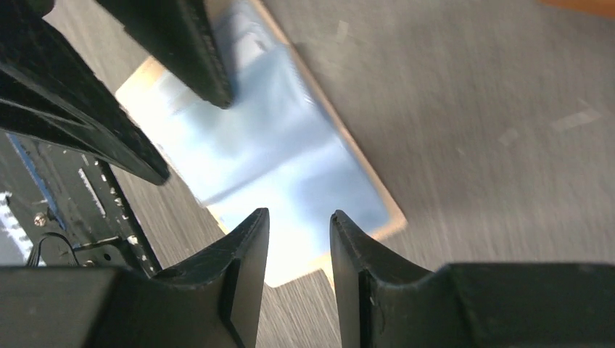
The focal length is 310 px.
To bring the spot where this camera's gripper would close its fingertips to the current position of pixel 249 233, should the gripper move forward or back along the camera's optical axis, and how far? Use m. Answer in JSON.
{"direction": "back", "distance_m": 0.041}

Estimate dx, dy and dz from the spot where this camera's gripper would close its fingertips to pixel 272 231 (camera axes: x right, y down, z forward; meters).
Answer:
(-0.016, 0.014, 0.038)

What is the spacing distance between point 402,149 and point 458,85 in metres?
0.040

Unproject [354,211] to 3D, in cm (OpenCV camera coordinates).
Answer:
(2.8, 1.8, 17.3)

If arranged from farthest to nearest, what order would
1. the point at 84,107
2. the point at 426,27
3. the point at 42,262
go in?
1. the point at 42,262
2. the point at 426,27
3. the point at 84,107

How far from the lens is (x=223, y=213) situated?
19.4 cm

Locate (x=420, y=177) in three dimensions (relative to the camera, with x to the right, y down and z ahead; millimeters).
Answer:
(62, 0, 167)

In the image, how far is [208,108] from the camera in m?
0.172

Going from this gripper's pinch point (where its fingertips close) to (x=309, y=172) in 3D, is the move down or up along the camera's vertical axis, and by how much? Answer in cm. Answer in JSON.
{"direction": "up", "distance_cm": 2.1}

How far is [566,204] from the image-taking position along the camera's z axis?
154mm

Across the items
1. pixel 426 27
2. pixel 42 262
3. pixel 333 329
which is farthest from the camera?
pixel 42 262

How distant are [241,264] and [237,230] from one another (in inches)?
1.19

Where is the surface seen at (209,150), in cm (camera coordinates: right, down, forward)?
(-5.4, -1.6, 18.1)

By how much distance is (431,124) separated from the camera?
0.157 m

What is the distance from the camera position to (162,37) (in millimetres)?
137

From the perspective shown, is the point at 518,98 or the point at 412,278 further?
the point at 518,98

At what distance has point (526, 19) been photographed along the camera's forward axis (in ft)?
0.436

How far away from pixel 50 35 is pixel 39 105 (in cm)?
3.1

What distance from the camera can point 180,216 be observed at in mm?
216

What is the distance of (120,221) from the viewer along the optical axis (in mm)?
232

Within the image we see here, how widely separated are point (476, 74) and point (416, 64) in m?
0.028

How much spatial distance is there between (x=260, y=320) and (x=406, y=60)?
0.652 feet

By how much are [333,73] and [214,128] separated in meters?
0.072

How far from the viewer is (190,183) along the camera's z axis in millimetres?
193

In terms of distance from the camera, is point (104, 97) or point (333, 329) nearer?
point (104, 97)

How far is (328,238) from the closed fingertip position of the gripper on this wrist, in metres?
0.042

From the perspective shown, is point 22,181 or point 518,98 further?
point 22,181
